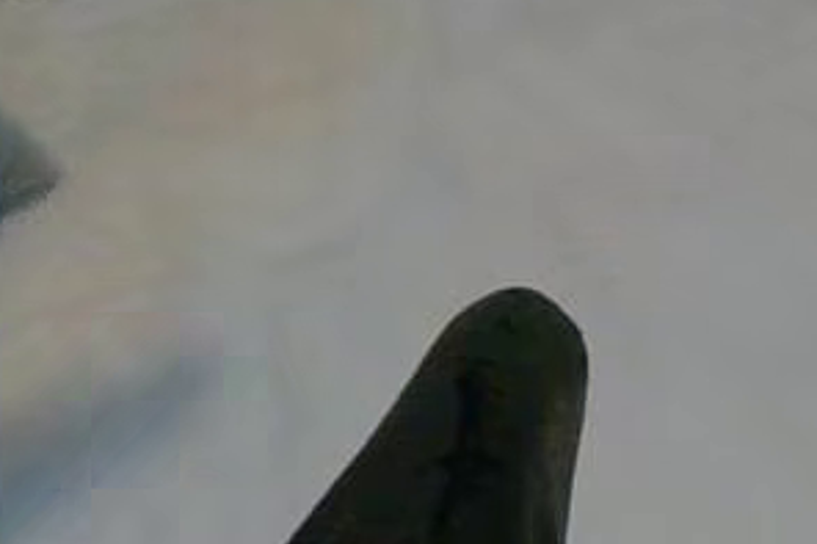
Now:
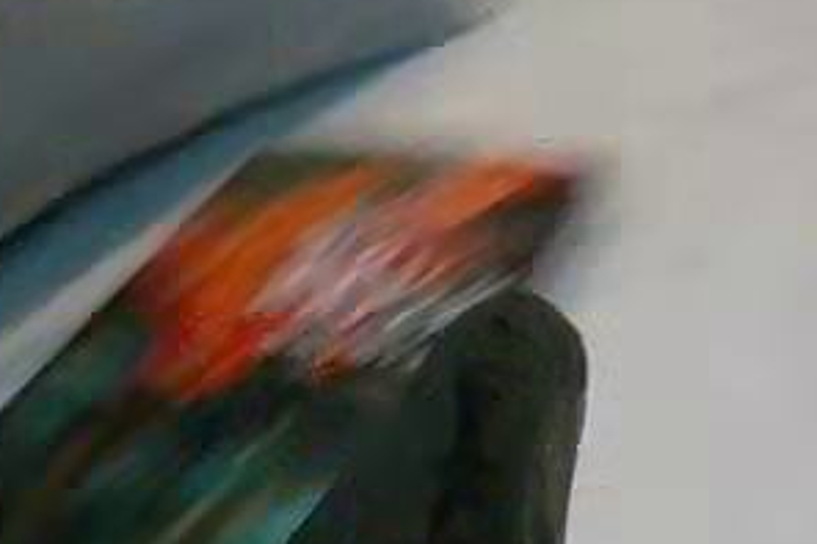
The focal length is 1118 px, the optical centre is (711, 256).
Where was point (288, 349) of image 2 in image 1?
out of view
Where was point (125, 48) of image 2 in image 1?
out of view
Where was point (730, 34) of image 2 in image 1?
[300, 188]
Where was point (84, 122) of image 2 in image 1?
out of view
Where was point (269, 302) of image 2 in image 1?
out of view
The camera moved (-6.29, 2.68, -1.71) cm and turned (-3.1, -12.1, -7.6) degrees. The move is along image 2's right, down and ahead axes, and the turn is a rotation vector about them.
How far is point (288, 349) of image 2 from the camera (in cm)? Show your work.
Same point in image 1: out of view, so can't triangulate
Estimated depth ~ 32.2 cm
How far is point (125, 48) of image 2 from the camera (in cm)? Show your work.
Same point in image 1: out of view, so can't triangulate
Estimated depth ~ 37.3 cm
